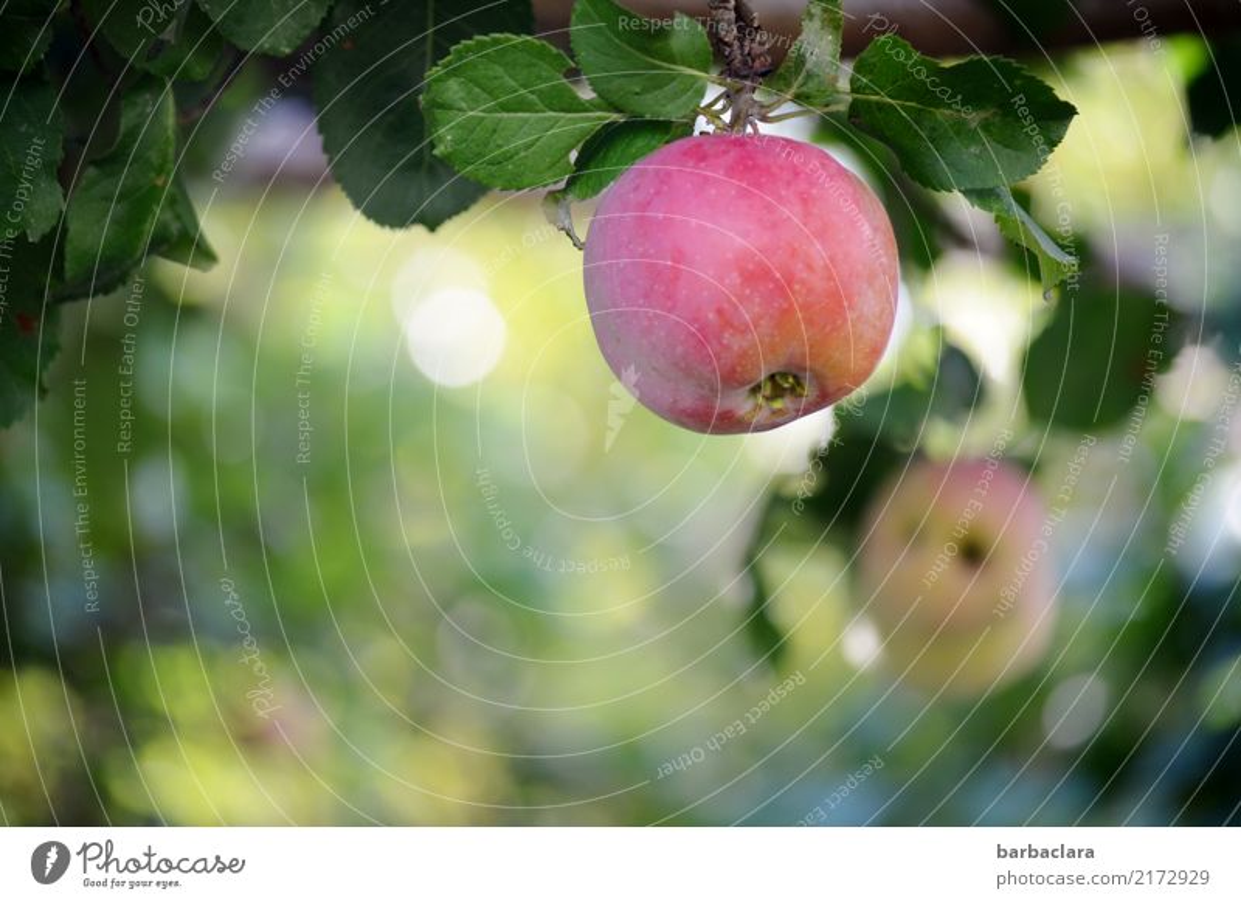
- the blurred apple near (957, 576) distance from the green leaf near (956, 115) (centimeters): 33.2
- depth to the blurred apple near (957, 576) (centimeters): 73.8
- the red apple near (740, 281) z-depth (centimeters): 41.8
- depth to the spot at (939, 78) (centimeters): 42.8
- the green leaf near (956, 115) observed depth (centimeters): 43.2
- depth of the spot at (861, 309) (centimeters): 42.5
